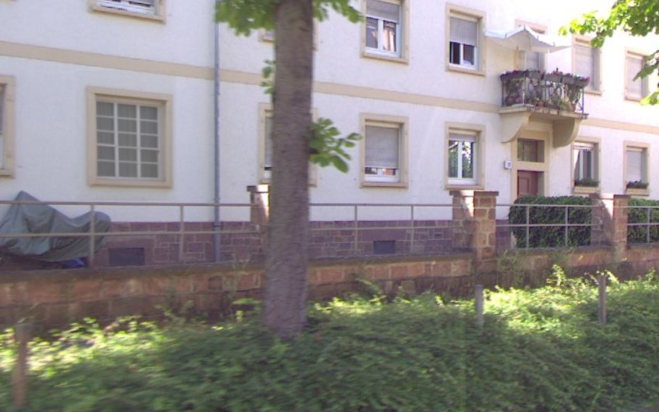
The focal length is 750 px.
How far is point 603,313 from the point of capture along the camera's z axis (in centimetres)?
638

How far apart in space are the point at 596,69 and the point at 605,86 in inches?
22.8

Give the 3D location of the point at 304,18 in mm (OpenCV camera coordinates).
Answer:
(-148, -1105, 4639)

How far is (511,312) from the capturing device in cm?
655

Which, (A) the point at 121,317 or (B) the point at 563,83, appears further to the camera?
(B) the point at 563,83

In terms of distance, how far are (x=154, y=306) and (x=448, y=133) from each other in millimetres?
12181

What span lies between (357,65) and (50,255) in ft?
26.6

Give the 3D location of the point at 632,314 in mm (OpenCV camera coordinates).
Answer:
(2668, 914, 6491)

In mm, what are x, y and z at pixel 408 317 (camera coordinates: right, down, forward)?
(1014, 1367, 9583)

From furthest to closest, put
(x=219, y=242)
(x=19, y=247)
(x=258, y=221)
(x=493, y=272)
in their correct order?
1. (x=219, y=242)
2. (x=19, y=247)
3. (x=493, y=272)
4. (x=258, y=221)

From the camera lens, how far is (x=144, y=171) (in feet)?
49.3

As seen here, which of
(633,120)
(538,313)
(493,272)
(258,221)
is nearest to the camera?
(538,313)

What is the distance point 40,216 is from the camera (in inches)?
515

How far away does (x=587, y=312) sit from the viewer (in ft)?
20.6

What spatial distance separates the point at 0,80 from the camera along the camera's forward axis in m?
13.4

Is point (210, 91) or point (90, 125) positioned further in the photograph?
point (210, 91)

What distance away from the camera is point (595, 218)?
13890mm

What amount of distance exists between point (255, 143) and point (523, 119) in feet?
25.6

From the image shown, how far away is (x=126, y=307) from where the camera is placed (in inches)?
330

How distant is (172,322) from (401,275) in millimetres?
3448

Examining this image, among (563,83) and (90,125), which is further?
(563,83)

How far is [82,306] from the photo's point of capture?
8133 millimetres

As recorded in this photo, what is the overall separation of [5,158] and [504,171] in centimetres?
1264
